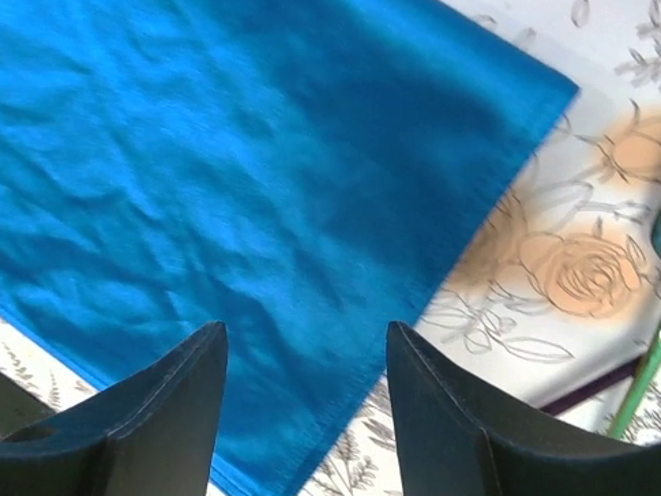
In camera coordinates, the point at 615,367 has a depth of 167 millimeters.
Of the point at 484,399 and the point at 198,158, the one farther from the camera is the point at 198,158.
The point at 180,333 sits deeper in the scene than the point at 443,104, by 86 millimeters.
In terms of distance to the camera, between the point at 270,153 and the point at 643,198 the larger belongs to the point at 270,153.
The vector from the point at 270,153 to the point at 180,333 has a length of 102 millimeters.
